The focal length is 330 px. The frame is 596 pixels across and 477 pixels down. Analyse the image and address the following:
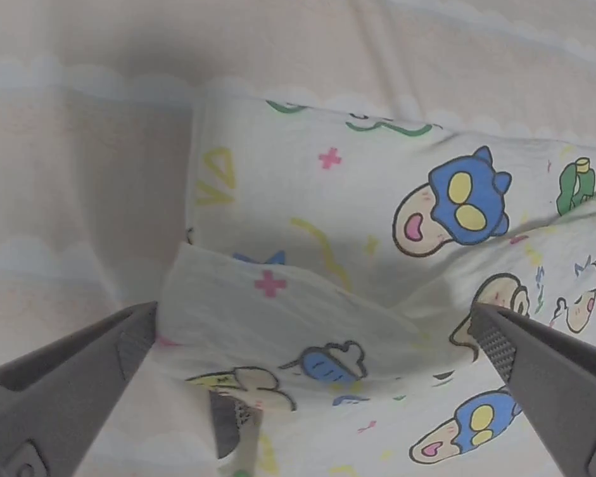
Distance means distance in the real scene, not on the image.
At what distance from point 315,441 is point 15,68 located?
194 mm

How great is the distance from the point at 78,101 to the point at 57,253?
6.3 cm

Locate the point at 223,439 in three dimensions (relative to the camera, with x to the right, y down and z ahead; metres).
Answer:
(-0.030, 0.085, 0.131)

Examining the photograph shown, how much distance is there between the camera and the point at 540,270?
12.4 cm

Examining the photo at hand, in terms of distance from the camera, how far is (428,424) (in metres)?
0.13

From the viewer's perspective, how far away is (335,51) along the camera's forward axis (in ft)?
0.45

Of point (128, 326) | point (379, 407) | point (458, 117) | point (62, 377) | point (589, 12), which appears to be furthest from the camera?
point (589, 12)

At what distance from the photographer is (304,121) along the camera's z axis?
4.59 inches

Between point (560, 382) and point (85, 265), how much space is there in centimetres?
15.5

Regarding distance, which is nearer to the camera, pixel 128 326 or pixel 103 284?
pixel 128 326

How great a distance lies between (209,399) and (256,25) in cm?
16.3

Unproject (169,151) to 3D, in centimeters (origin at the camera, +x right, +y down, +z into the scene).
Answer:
(-5.2, -3.3, 12.5)

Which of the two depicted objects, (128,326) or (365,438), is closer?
(128,326)

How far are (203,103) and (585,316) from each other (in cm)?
23.2

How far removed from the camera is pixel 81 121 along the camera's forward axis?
117 mm

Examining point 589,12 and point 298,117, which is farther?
point 589,12

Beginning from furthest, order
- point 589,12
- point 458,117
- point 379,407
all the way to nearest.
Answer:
point 589,12, point 458,117, point 379,407

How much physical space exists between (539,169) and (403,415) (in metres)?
0.14

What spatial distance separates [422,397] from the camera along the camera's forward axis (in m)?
0.12

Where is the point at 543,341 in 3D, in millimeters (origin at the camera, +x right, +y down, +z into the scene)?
(59, 29, 71)

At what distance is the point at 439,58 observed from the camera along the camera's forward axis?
0.15 metres

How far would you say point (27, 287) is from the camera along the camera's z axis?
0.384ft

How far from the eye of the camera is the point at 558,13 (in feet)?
0.57
